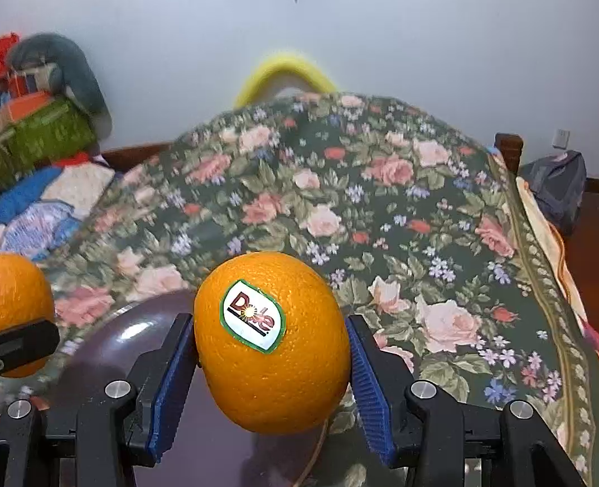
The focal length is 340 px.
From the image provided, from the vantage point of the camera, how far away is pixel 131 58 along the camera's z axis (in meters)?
1.230

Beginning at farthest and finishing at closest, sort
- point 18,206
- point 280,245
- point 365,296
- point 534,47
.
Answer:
point 534,47
point 18,206
point 280,245
point 365,296

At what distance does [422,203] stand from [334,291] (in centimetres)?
16.1

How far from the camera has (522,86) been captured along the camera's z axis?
1.097 metres

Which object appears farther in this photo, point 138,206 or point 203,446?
point 138,206

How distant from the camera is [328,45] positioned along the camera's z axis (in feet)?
3.764

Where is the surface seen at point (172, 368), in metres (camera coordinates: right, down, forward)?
(-0.033, 0.033, 0.083)

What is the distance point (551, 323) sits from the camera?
0.746 ft

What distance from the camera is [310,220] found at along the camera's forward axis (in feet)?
1.189

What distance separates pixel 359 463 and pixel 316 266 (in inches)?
7.32

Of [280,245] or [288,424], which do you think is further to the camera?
[280,245]

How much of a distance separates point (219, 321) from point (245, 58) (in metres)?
1.360

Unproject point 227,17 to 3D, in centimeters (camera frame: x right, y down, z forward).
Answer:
(-25.8, -87.1, 110.2)

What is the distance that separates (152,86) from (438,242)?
56.66 inches

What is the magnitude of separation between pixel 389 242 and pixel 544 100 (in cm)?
138.7

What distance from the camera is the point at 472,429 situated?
0.065m

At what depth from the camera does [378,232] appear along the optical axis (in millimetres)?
335

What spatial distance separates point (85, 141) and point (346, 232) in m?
1.597

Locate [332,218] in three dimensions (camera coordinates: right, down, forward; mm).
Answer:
(34, -27, 363)

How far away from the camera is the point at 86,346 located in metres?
0.226

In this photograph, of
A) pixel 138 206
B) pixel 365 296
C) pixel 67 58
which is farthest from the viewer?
pixel 67 58

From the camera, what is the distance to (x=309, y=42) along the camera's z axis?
3.774 ft

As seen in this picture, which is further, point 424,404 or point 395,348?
point 395,348
